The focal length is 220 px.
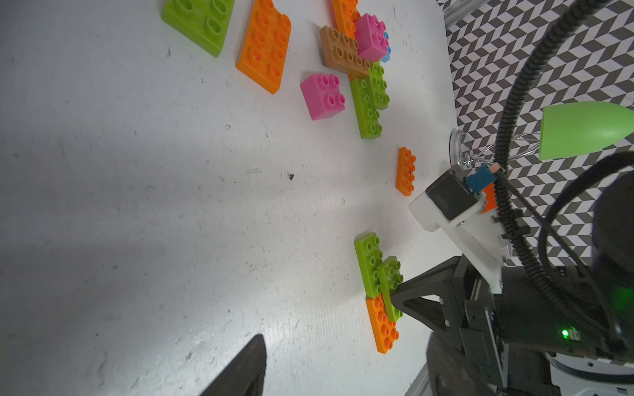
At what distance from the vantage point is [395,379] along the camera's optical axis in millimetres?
279

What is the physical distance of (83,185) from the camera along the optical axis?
0.345 feet

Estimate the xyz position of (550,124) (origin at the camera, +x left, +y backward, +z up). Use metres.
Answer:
(-0.349, -0.362, 0.137)

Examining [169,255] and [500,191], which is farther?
[500,191]

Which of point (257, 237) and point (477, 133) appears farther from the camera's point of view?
point (477, 133)

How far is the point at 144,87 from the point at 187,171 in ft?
0.153

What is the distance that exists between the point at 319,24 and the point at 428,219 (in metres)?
0.221

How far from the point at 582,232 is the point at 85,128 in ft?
2.700

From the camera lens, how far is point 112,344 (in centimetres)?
10.7

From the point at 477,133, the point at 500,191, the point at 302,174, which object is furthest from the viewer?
the point at 477,133

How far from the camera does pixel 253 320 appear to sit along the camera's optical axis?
0.158m

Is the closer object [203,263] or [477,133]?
[203,263]

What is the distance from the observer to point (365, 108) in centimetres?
27.0

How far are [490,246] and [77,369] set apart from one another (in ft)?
0.830

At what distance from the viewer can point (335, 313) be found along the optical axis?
21.7cm

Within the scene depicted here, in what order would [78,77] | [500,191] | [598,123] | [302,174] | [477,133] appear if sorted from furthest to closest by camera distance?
[477,133] > [598,123] > [302,174] > [500,191] > [78,77]

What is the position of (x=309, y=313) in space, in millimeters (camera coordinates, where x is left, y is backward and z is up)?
(24, -194, -82)

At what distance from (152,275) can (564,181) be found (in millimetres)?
778

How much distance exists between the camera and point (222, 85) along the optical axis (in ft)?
0.515

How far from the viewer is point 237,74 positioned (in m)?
0.166

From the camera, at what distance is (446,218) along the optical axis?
0.178 meters

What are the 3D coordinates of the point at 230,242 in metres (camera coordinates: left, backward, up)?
(0.072, -0.151, -0.019)

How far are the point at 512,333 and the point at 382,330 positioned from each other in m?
0.127
